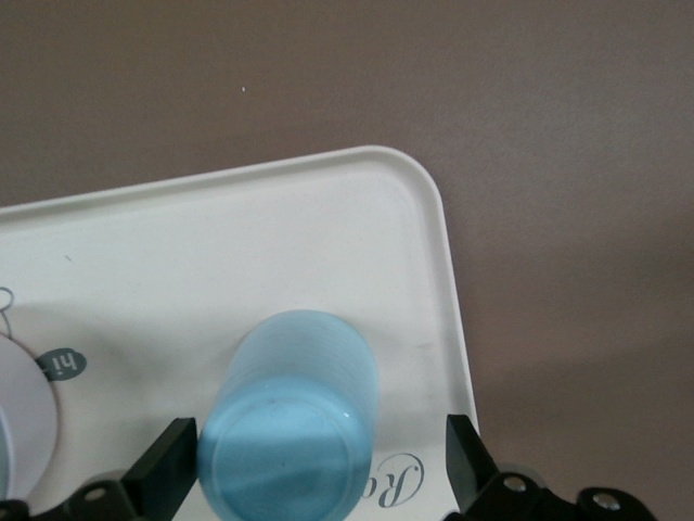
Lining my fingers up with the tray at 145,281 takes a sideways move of 9.2 cm to the left.
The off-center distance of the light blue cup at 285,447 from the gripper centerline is 0.9 cm to the left.
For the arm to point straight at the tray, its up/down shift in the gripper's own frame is 5.0 cm up.
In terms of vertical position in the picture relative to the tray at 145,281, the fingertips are further down.
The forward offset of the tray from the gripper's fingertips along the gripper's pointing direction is 4.8 cm.
